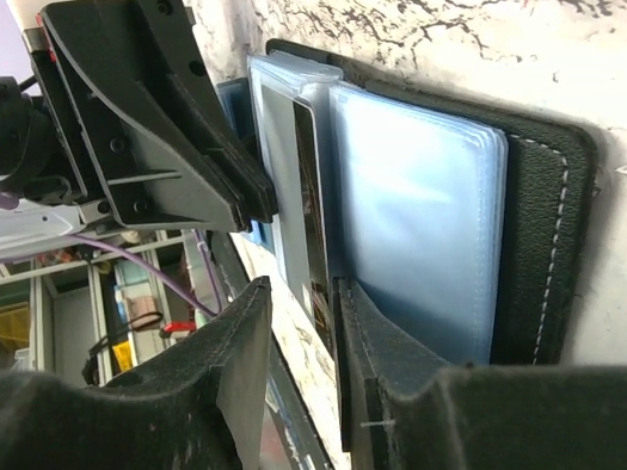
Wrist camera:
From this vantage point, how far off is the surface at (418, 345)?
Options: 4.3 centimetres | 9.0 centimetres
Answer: 9.0 centimetres
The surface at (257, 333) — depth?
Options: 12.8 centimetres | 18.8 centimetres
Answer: 12.8 centimetres
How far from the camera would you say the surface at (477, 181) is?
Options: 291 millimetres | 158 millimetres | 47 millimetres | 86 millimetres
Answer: 86 millimetres
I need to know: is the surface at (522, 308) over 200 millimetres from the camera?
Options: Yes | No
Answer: No
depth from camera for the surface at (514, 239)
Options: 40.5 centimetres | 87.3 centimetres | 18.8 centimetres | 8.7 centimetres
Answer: 8.7 centimetres
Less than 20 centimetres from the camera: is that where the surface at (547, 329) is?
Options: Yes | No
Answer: Yes
